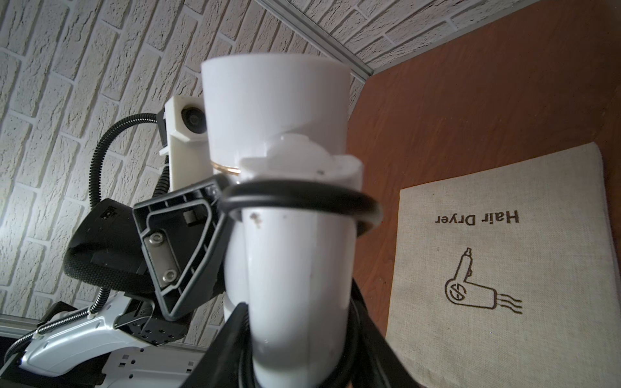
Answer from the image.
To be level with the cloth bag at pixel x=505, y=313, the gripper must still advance 0.081m.
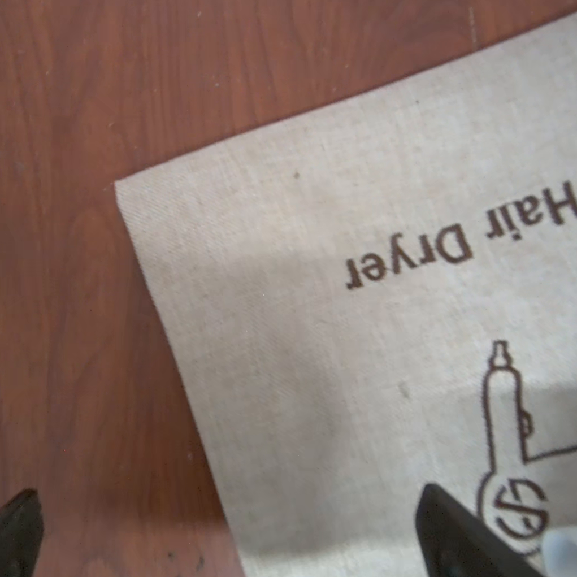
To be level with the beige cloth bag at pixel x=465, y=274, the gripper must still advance 0.059m.
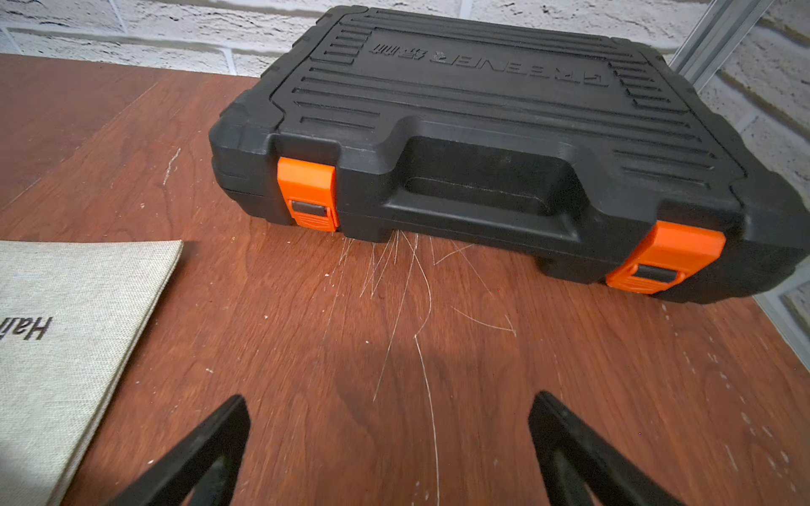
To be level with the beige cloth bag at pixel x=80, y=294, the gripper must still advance 0.086m.
